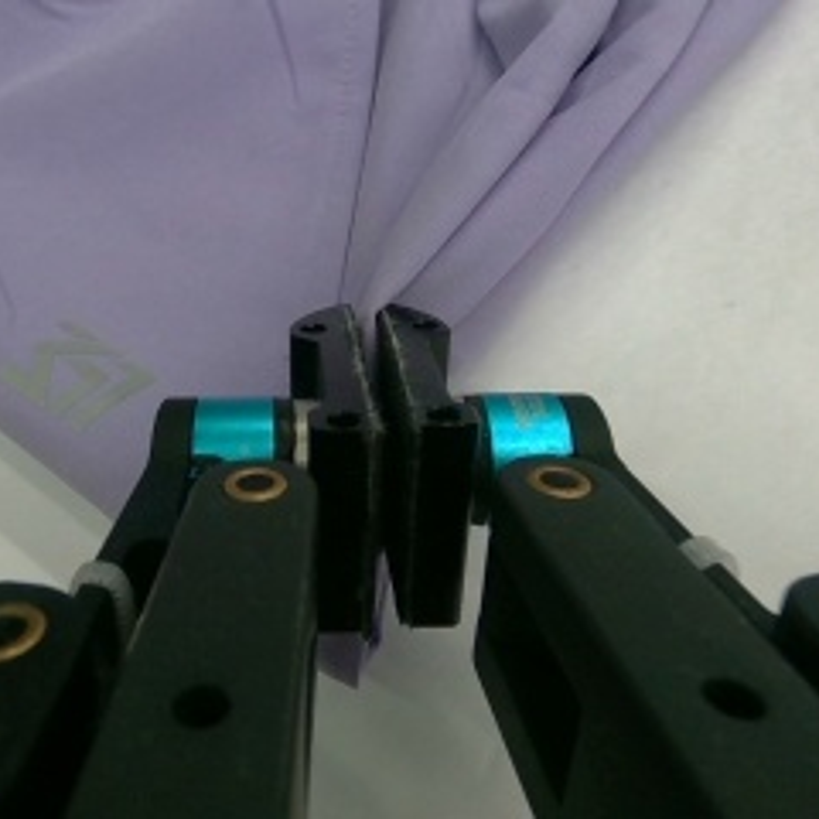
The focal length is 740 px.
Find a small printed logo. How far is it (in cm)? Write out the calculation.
Location: (80, 380)
Endpoints: (52, 412), (102, 342)
Span in the image = √((102 - 52)² + (412 - 342)²) = 86 px
True span ≈ 1.6 cm
Depth = focal length × true span / span in the image = 740 × 1.6 / 86 = 13.8 cm
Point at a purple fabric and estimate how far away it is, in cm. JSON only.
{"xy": [80, 182], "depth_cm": 15.7}
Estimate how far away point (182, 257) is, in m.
0.143
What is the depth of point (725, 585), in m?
0.064
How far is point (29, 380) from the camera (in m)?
0.140
